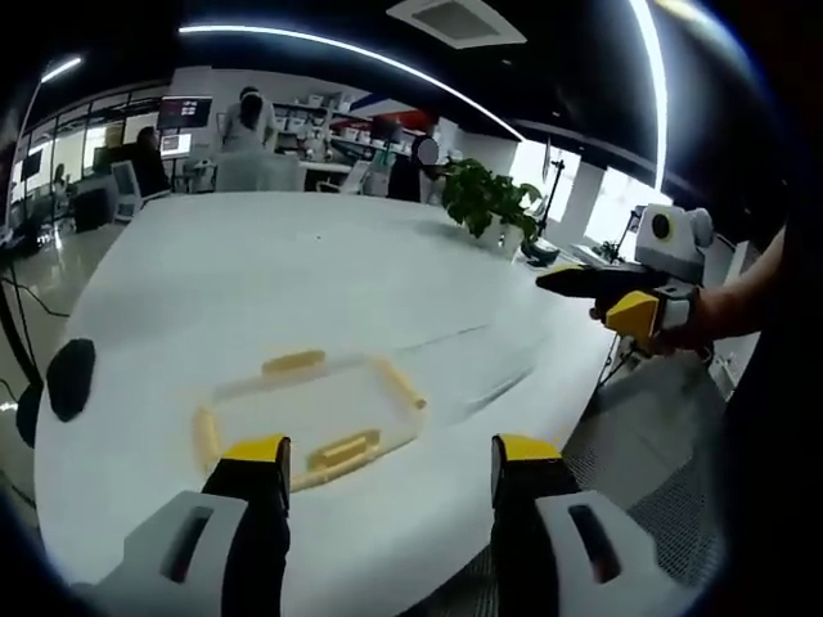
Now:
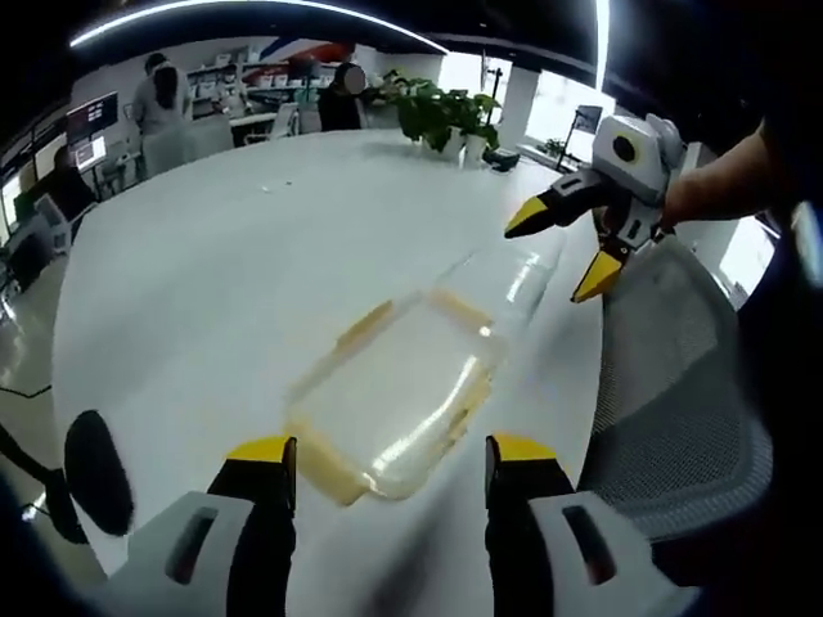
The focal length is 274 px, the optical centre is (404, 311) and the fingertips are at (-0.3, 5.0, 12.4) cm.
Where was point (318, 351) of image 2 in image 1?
[255, 373]
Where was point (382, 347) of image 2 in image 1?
[305, 389]
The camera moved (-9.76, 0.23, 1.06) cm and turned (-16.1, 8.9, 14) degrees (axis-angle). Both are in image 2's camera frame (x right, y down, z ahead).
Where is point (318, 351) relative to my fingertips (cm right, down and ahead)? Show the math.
Match in image 1: (255, 373)
Lens distortion: too large to triangulate
Depth ≈ 20.9 cm
Right of the camera ≈ -6.8 cm
Down from the camera ≈ 3.2 cm
From the fingertips = (right, down, depth) - fingertips = (-6.8, 3.2, 20.9) - (-0.3, 5.0, 12.4) = (-6.5, -1.8, 8.5) cm
Between the fingers? no
